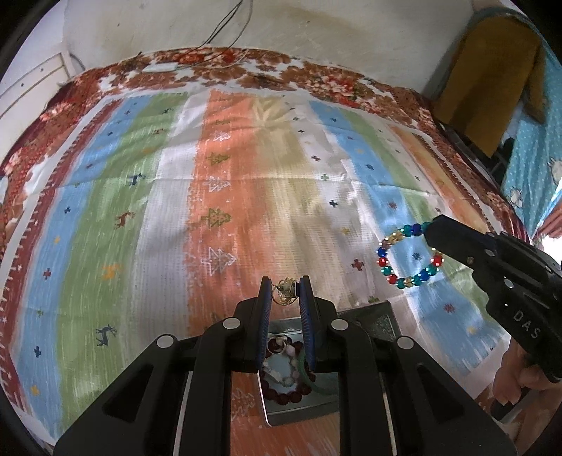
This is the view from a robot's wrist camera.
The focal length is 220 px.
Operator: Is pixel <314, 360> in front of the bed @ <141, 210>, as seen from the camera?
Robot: yes
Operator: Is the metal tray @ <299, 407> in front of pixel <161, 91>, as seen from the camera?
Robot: yes
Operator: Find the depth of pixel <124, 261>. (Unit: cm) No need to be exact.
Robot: 21 centimeters
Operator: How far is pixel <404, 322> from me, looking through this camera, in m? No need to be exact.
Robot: 0.24 meters
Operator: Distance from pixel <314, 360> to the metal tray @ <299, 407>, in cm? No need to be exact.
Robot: 17 centimeters
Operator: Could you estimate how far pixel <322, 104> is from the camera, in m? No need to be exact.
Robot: 0.63 meters
